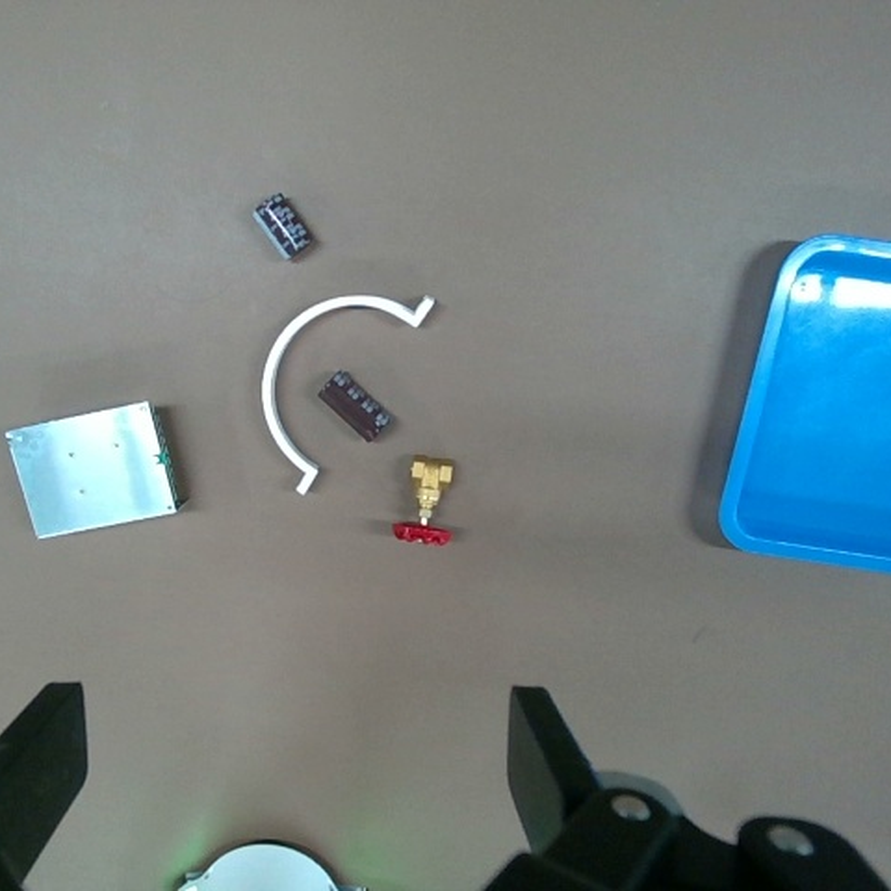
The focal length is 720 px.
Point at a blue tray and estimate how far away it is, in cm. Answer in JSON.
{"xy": [828, 474], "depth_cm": 62.1}
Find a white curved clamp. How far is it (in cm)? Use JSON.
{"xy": [359, 301], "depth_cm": 59.9}
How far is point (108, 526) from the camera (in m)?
0.66
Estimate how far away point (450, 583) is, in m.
0.66
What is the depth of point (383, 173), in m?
0.59
